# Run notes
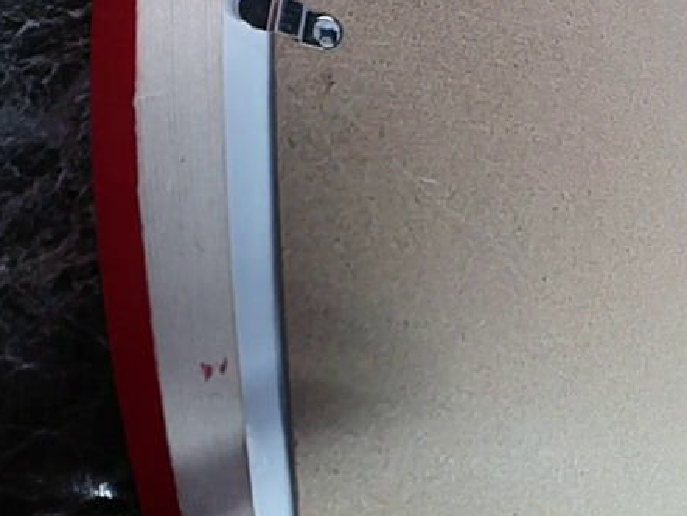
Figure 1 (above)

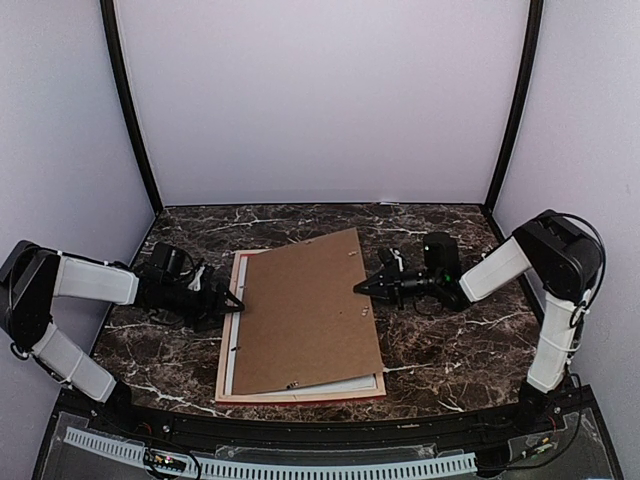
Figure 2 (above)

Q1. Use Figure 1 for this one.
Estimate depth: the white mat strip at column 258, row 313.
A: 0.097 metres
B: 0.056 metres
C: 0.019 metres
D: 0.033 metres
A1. A

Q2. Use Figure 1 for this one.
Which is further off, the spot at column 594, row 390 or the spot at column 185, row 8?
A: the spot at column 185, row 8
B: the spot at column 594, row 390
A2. B

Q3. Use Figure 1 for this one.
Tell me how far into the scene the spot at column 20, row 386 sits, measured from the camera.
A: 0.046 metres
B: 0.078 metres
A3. B

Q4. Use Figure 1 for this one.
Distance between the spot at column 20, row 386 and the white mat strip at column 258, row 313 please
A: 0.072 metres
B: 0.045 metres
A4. B

